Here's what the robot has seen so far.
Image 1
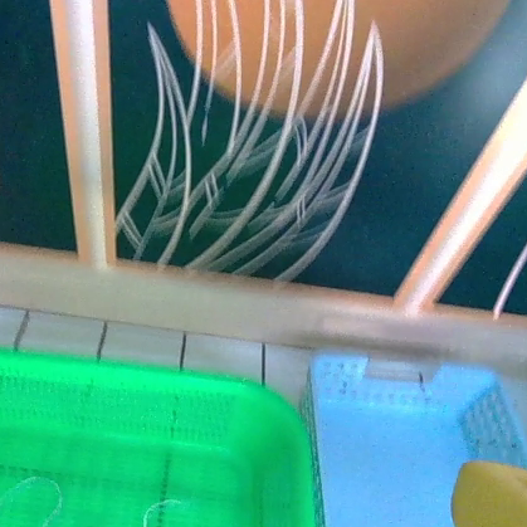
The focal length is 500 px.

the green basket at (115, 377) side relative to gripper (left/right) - Left.
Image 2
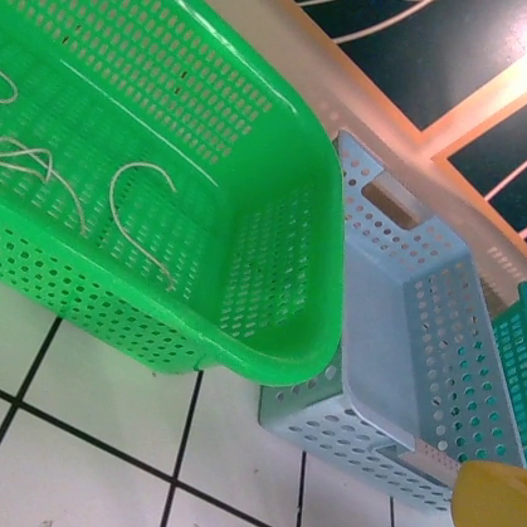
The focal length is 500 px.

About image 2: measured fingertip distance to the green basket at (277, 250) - 27.0 cm.
